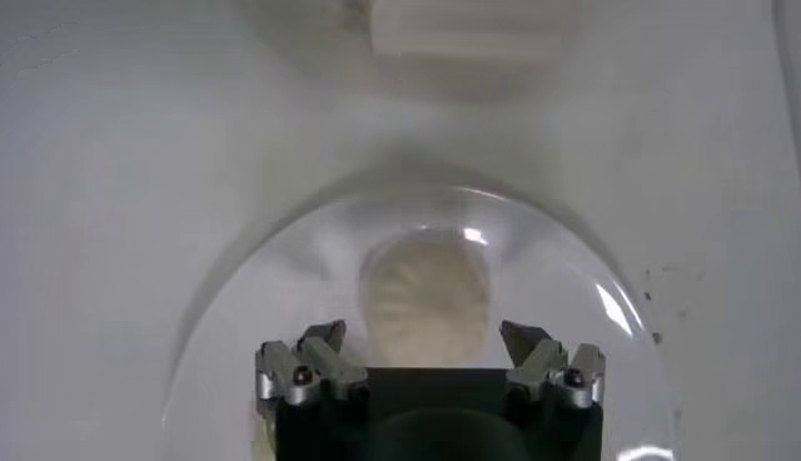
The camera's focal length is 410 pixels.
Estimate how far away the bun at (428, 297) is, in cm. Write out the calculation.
True size ~ 8.4 cm
Opposite edges: (359, 297), (489, 297)
Size in pixels = 489 - 359 = 130 px
Distance from the camera = focal length * true size / size in pixels = 410 * 8.4 / 130 = 26.5 cm
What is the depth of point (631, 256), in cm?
28.9
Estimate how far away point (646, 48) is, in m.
0.31
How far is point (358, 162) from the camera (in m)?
0.27
